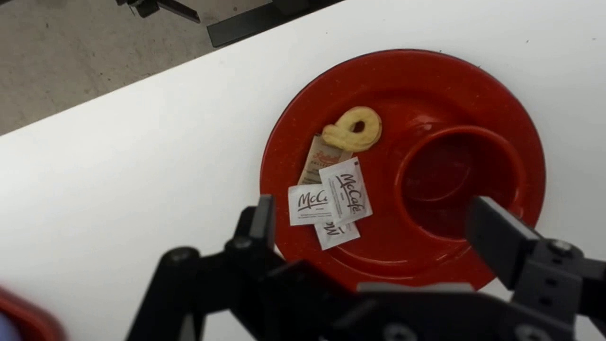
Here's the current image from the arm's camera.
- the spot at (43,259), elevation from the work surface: 0 mm
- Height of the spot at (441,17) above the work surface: 0 mm
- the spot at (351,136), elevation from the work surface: 18 mm
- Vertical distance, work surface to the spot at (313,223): 21 mm
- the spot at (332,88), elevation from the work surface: 18 mm
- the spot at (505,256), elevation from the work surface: 220 mm
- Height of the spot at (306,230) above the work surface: 18 mm
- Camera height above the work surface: 343 mm
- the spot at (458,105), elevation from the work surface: 19 mm
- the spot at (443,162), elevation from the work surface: 18 mm
